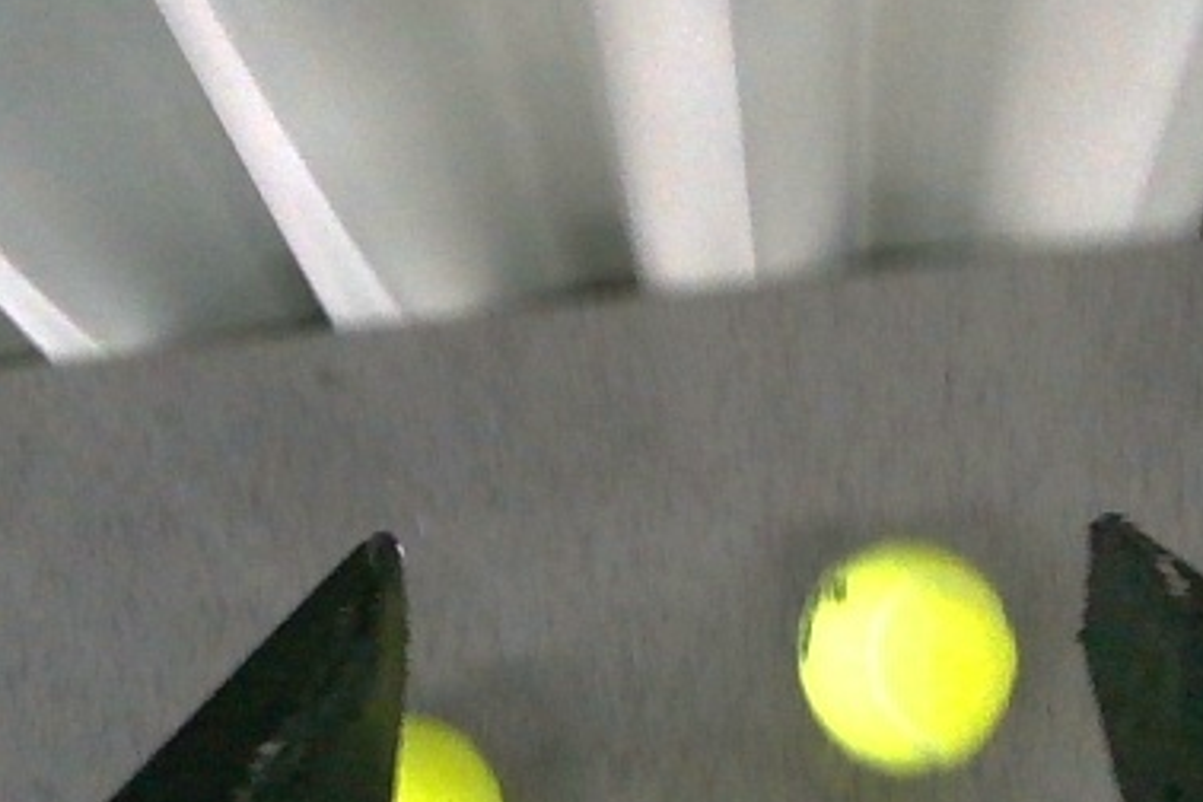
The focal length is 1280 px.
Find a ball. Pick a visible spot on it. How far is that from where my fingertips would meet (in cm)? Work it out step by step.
Where the fingertips would meet: pixel (714, 579), depth: about 10.2 cm
Ball: pixel (905, 644), depth: about 41.6 cm
Ahead = object depth - fingertip depth = 41.6 - 10.2 = 31.4 cm
Right of the fingertips: about 9.0 cm
Down from the fingertips: about 8.8 cm
Total distance = sqrt(ahead^2 + right^2 + down^2) = sqrt(31.4^2 + 9.0^2 + 8.8^2) = 33.8 cm
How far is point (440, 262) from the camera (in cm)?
51.7
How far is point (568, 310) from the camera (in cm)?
58.7
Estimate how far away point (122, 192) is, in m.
0.497
